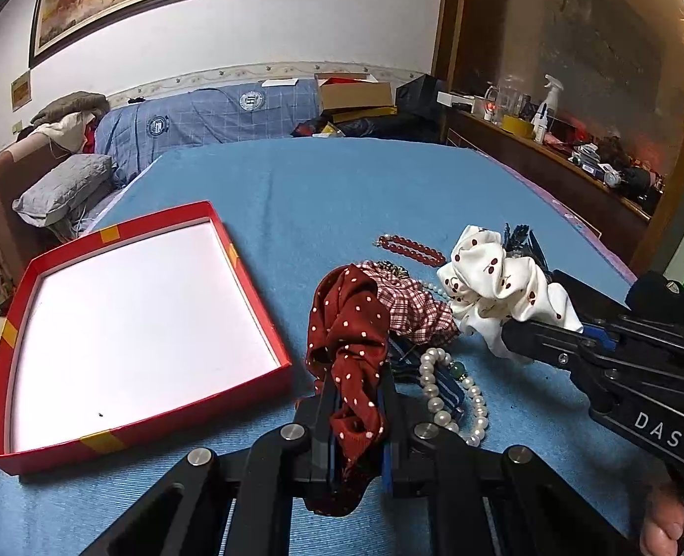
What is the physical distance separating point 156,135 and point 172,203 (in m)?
1.471

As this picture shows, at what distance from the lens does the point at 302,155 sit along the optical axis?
592 mm

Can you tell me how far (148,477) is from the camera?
12.7 cm

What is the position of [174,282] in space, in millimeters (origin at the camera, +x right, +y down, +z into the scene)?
(-161, 3, 261)

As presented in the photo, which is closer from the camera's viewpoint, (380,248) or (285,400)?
(285,400)

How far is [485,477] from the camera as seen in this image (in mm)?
58

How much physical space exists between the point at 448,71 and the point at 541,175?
0.961 metres

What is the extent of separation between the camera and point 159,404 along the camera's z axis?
0.544ft

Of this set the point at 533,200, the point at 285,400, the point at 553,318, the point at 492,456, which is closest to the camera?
the point at 492,456

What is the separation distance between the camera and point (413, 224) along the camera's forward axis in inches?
15.34

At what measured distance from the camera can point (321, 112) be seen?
53.02 inches

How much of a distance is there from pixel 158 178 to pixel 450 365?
58.1 centimetres

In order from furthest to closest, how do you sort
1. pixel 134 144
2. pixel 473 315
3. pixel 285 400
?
1. pixel 134 144
2. pixel 285 400
3. pixel 473 315

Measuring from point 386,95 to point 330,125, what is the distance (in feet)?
1.077

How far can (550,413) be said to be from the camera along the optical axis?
180 millimetres

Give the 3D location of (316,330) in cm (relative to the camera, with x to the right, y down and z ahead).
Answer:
(-1.1, 2.3, 13.0)

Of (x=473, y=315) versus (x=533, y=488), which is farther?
(x=473, y=315)

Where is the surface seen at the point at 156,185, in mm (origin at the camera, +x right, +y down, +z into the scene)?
(-340, -171, 464)

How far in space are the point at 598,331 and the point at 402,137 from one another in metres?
1.490

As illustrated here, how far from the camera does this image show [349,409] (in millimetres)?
87

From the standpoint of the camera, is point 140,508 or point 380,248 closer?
point 140,508

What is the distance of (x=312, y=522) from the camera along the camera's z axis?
124mm

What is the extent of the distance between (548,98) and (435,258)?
1.049m
